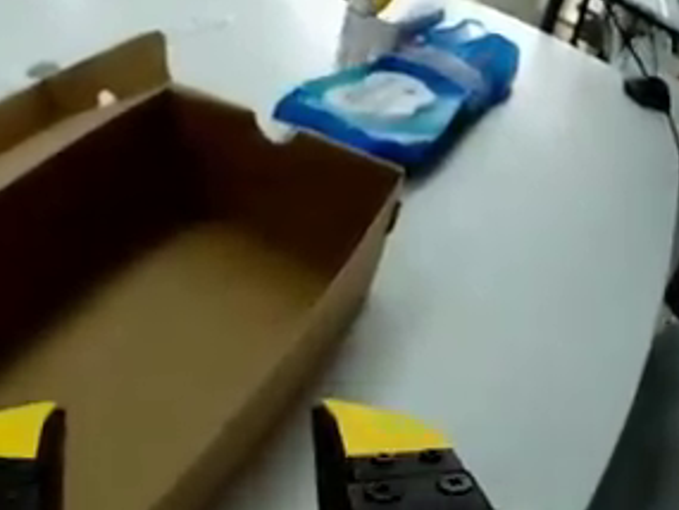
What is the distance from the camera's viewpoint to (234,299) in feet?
0.94

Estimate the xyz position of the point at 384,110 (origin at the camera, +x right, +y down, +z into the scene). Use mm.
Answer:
(39, -112, 392)

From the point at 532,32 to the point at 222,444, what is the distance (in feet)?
2.63

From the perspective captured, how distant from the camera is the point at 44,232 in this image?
0.767 ft

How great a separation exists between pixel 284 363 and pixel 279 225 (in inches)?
5.31

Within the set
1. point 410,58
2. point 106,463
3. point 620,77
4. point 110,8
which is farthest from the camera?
point 620,77

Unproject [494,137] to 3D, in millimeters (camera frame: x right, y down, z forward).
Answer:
(157, -108, 472)

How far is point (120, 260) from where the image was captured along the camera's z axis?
0.941 ft

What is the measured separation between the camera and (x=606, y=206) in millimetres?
425

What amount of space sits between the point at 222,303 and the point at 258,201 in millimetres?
66

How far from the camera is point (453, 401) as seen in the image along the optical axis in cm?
27.1

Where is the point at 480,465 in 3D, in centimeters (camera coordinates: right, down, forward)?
(8.0, 11.1, 24.6)

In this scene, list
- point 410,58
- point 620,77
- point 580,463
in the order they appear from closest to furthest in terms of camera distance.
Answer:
1. point 580,463
2. point 410,58
3. point 620,77

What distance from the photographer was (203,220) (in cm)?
32.3

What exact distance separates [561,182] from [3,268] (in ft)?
1.46

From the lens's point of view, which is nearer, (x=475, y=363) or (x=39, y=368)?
(x=39, y=368)

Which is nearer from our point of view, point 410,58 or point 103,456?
point 103,456

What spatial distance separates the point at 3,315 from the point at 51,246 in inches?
1.90

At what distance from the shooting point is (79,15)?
0.55 meters

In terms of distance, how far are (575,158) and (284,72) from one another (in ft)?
1.04

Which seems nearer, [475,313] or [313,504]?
[313,504]

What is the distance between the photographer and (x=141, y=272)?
11.19 inches

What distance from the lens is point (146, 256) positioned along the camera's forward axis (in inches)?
11.55
